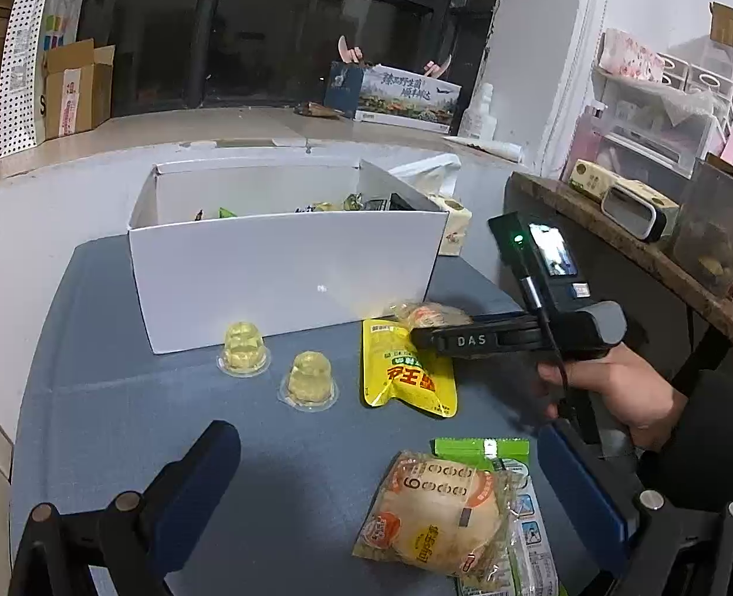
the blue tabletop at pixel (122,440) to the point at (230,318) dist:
140 millimetres.
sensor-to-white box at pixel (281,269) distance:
295 millimetres.
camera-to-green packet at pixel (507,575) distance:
156 millimetres.
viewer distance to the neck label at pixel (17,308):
Not in view.
